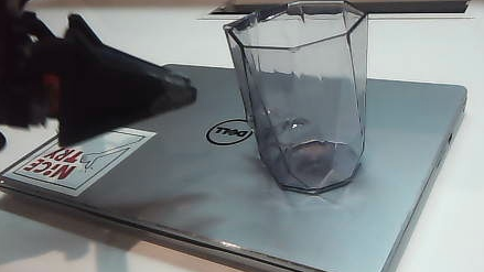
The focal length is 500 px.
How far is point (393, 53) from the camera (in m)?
0.535
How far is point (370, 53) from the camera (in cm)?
54.5
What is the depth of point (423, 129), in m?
0.365
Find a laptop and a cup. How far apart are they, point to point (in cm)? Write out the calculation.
Laptop: pixel (181, 176), depth ≈ 36.3 cm
Cup: pixel (299, 52), depth ≈ 26.8 cm
Difference across the image ≈ 10.6 cm
Depth difference = 36.3 − 26.8 = 9.5 cm
Distance = √(difference across the image² + depth difference²) = √(10.6² + 9.5²) = 14.2 cm
